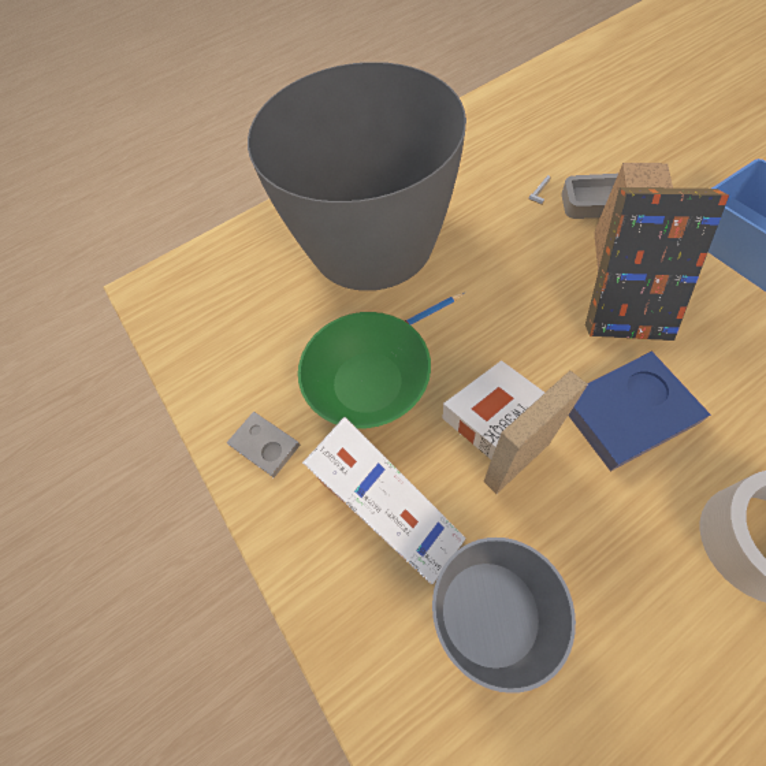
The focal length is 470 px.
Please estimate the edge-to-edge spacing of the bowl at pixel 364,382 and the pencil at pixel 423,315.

23 millimeters

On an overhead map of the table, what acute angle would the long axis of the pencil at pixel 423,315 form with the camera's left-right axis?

30 degrees

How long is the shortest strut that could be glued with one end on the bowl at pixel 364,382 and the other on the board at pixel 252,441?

37 millimeters

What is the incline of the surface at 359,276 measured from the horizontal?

76 degrees

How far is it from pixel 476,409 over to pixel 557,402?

115 millimeters

